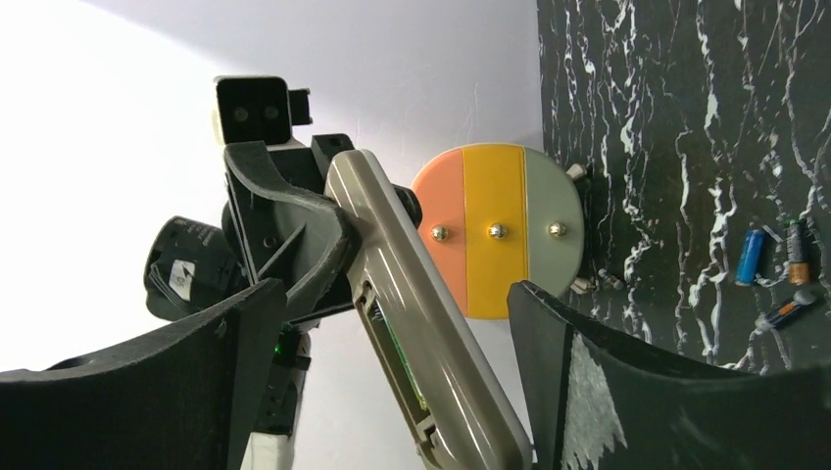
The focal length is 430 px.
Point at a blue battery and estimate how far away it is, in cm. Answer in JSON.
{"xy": [754, 239], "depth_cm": 31.0}
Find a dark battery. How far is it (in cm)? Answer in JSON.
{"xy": [798, 261], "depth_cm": 27.6}
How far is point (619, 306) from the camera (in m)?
0.506
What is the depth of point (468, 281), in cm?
54.4
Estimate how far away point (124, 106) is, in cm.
70.8
